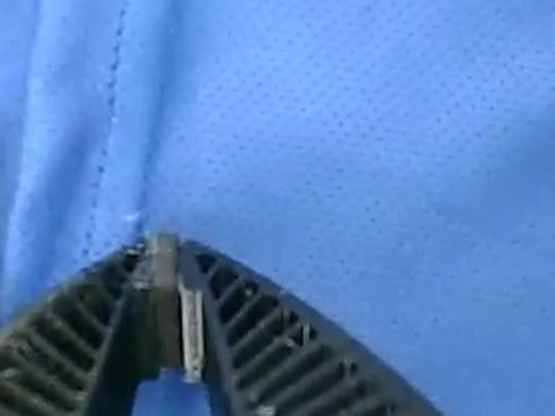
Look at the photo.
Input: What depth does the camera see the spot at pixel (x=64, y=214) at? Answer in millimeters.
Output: about 119 mm
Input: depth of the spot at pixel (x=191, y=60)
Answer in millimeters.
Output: about 120 mm
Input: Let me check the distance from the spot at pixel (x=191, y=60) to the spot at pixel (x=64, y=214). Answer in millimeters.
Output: about 27 mm
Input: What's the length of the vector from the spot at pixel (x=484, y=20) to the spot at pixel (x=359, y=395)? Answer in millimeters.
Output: about 56 mm
